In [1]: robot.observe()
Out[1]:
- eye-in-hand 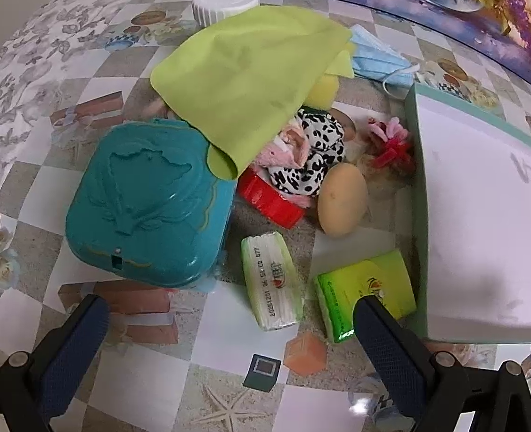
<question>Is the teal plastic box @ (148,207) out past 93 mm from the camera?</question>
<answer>Yep</answer>
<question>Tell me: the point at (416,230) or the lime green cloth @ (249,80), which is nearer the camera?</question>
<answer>The lime green cloth @ (249,80)</answer>
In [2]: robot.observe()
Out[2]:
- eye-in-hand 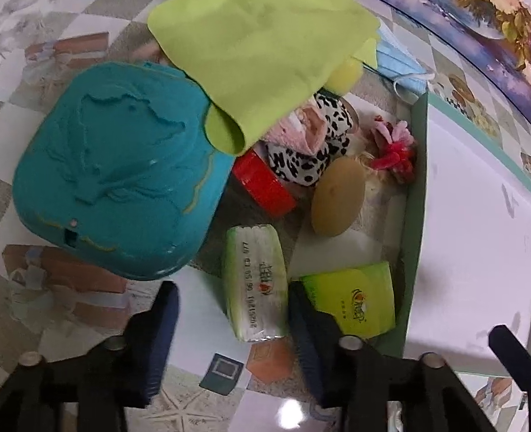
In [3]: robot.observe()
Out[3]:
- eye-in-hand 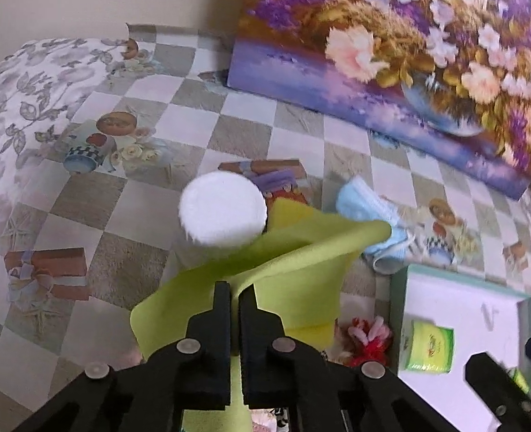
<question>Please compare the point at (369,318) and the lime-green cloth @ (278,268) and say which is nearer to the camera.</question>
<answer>The lime-green cloth @ (278,268)</answer>
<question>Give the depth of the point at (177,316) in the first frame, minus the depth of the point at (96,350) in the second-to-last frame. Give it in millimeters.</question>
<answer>116 mm</answer>
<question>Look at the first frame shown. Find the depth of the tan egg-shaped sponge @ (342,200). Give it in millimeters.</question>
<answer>185 mm</answer>
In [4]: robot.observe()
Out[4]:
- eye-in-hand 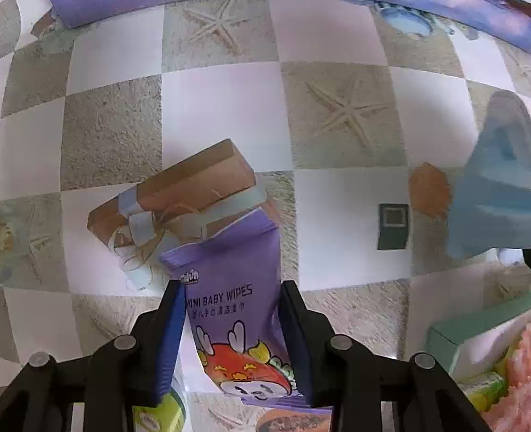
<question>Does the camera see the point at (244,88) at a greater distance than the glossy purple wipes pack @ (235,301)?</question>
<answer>Yep</answer>
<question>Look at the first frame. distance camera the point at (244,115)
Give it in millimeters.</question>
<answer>141 mm</answer>
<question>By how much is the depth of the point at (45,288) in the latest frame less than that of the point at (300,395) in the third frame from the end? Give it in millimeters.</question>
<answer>28 mm</answer>
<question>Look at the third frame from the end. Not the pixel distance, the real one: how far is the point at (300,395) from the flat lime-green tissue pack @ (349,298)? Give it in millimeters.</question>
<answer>71 mm</answer>
